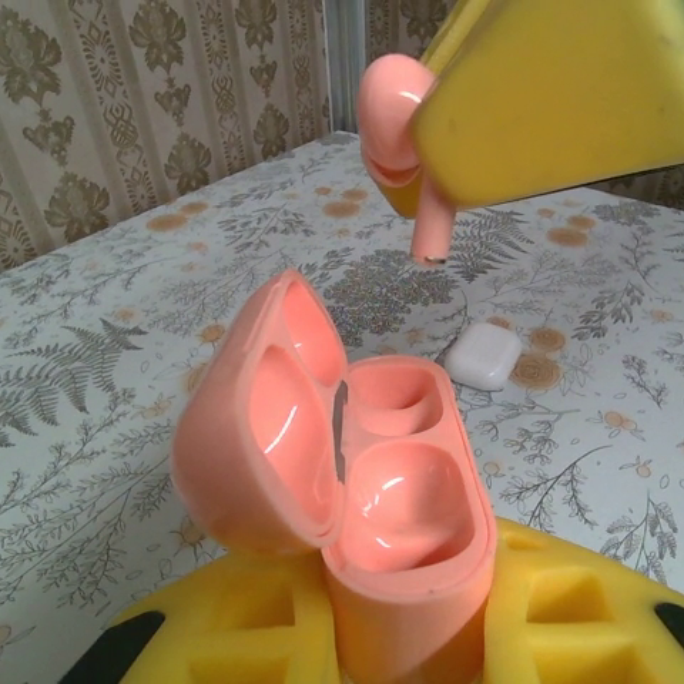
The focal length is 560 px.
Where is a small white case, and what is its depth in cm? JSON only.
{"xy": [486, 355], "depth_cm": 38.0}
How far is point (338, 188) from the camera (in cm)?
64.7
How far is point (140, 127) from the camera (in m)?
0.577
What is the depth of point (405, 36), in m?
0.738
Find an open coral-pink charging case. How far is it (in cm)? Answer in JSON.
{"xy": [394, 499], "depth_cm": 7.8}
